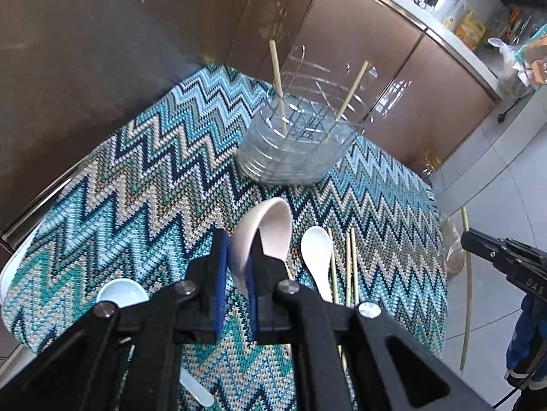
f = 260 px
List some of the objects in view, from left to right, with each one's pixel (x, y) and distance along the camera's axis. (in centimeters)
- white spoon: [124, 292], 20.2 cm
- metal wire basket: [297, 137], 28.7 cm
- white spoon: [316, 245], 30.5 cm

